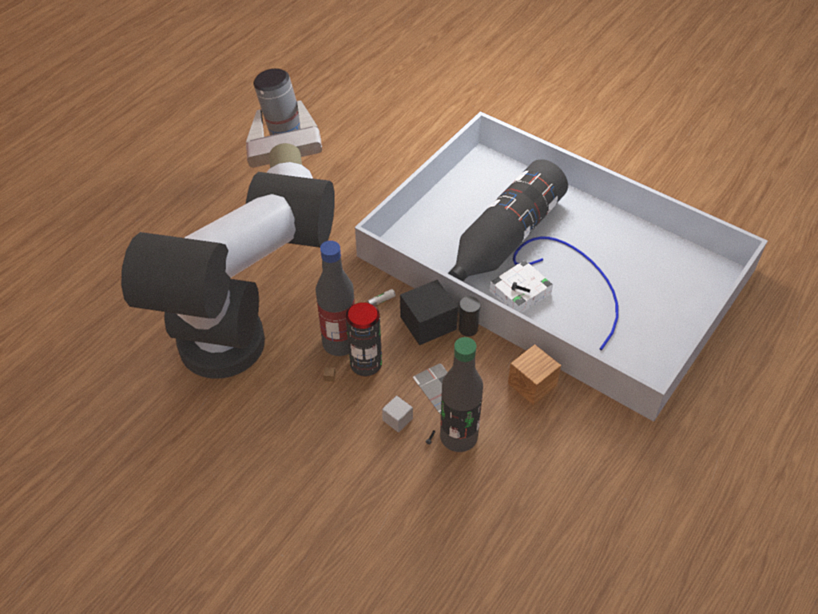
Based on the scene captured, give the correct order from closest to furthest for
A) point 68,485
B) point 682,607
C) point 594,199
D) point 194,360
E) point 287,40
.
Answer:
point 682,607 < point 68,485 < point 194,360 < point 594,199 < point 287,40

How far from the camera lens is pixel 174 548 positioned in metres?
1.30

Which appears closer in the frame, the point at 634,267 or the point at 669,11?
the point at 634,267

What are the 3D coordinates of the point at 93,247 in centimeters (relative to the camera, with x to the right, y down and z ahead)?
(-58.5, -11.0, 167.8)

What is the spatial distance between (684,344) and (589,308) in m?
0.17

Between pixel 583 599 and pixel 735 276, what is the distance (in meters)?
0.68

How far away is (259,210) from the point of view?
4.521 ft

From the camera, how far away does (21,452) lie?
55.10 inches

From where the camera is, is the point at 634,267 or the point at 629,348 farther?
the point at 634,267

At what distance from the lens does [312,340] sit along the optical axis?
1.54 metres

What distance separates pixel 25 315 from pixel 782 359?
1.29 m

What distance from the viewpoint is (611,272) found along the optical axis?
1628 millimetres

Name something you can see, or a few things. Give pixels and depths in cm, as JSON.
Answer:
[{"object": "battery", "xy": [382, 297], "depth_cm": 157.9}, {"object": "block", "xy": [534, 374], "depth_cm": 142.0}]

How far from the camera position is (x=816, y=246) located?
1670mm

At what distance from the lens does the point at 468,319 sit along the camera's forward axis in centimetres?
150.5

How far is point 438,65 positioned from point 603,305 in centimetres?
75.1

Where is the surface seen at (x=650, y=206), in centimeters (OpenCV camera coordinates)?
(44.9, -18.6, 168.2)

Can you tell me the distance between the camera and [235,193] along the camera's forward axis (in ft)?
5.80
